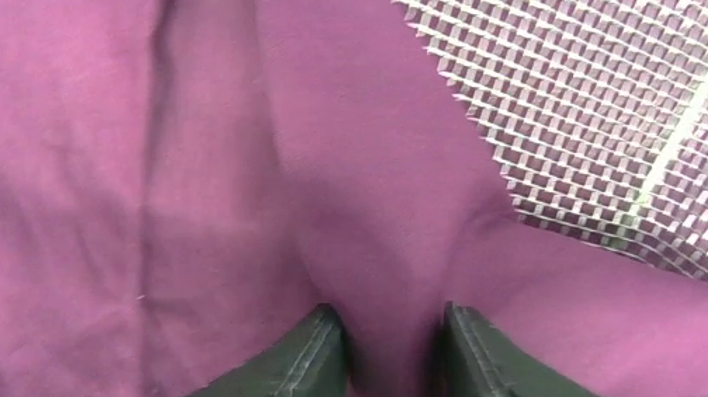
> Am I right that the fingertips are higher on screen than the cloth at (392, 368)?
yes
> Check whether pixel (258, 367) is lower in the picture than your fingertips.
yes
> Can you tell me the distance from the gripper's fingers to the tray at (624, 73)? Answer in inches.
about 4.6 in
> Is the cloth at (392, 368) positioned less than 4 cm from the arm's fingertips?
yes
